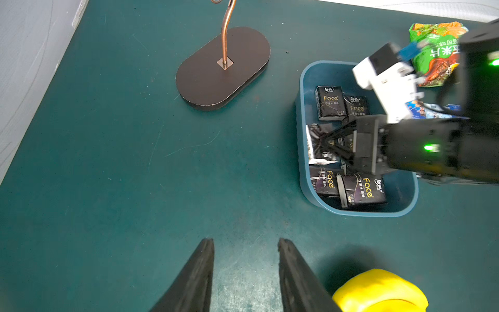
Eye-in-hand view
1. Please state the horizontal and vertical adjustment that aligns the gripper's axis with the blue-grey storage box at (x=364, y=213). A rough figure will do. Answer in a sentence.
Go 0.16 m right and 0.09 m down.
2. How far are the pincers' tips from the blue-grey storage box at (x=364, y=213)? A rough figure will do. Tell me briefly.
0.21 m away.
